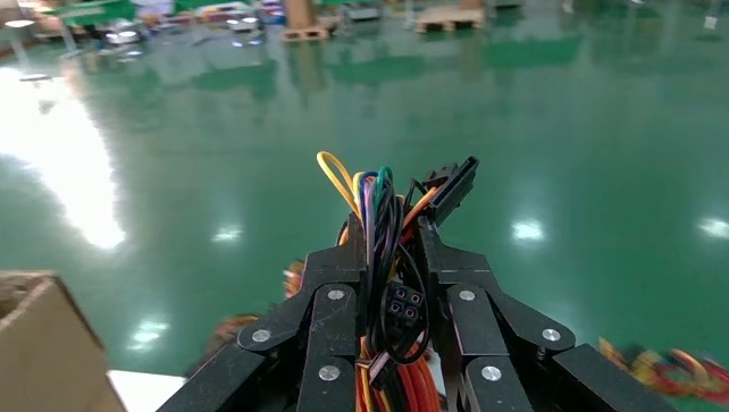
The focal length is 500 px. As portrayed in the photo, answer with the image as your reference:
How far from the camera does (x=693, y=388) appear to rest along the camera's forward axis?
44.0 cm

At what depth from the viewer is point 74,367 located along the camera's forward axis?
1.689 feet

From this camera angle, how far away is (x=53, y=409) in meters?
0.486

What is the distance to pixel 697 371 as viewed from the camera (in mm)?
444

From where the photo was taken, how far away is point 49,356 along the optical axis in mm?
482

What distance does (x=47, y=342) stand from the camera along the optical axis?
1.570 ft

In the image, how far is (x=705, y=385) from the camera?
44.2cm
